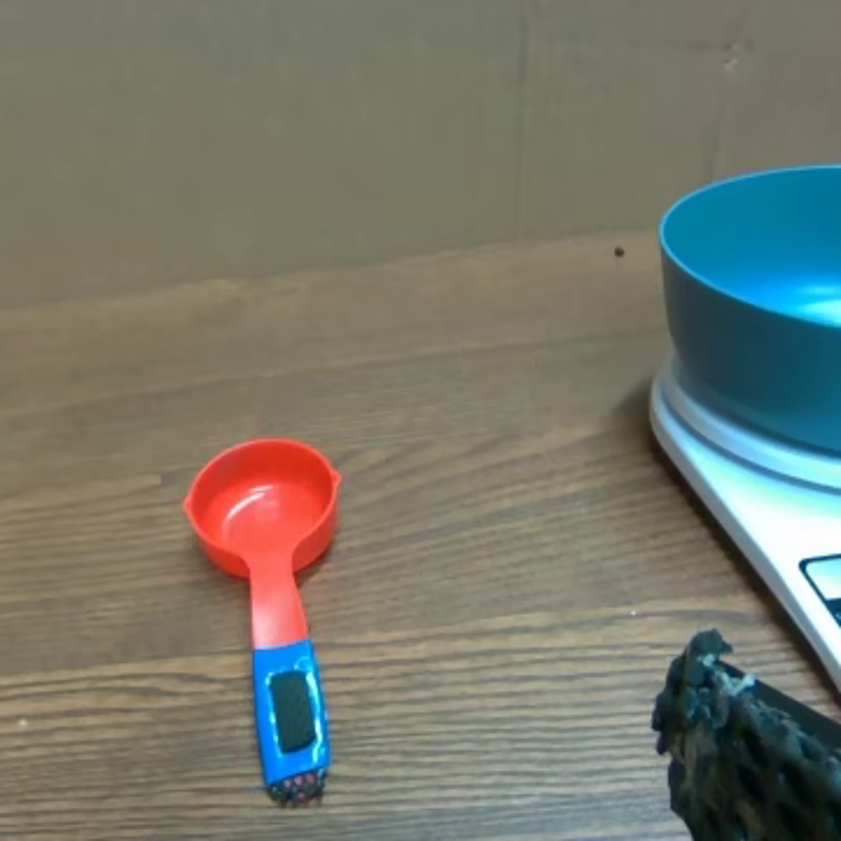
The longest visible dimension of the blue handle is 4.8 centimeters.
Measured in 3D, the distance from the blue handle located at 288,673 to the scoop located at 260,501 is 9.7 centimeters.
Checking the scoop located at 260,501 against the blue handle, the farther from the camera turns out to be the scoop.
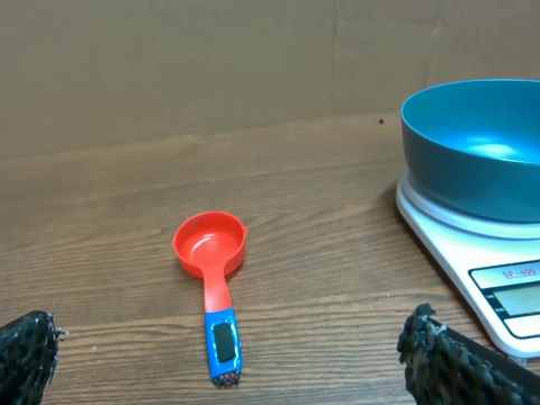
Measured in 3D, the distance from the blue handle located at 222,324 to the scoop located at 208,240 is 9.9 centimeters.
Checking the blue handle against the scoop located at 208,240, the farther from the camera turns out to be the scoop.
